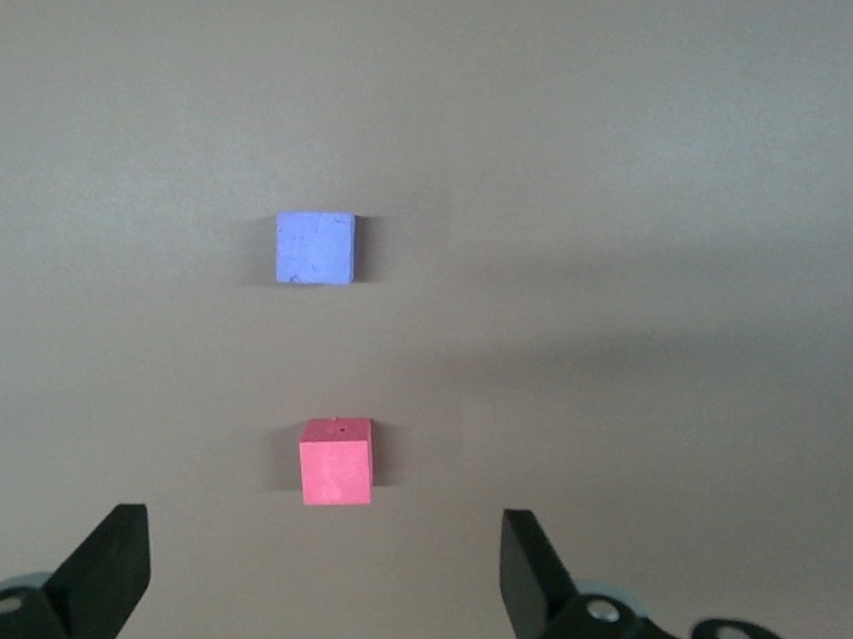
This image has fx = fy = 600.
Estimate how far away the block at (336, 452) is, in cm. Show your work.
Real span ≈ 7.7 cm
Endpoints: (336, 419), (336, 503)
Apparent span = 503 − 419 = 84 px
Distance from the camera = focal length × real span / apparent span = 600 × 7.7 / 84 = 55.0 cm
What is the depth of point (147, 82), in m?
0.536
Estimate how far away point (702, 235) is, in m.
0.535
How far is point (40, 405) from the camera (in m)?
0.588
